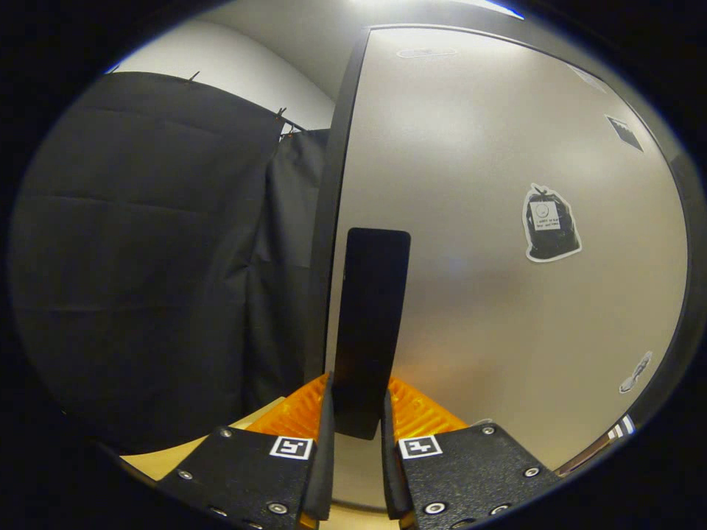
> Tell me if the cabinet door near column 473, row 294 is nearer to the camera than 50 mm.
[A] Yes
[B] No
[B] No
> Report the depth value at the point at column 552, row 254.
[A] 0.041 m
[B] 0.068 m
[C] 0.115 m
[C] 0.115 m
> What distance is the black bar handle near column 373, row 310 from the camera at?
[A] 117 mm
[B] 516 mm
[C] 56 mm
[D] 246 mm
[A] 117 mm
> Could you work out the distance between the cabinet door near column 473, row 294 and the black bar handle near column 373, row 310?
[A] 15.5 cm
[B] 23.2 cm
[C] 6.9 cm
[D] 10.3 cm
[C] 6.9 cm
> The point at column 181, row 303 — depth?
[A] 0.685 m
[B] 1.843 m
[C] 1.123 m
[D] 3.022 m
[A] 0.685 m
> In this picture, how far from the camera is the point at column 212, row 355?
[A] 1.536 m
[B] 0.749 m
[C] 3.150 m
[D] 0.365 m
[B] 0.749 m
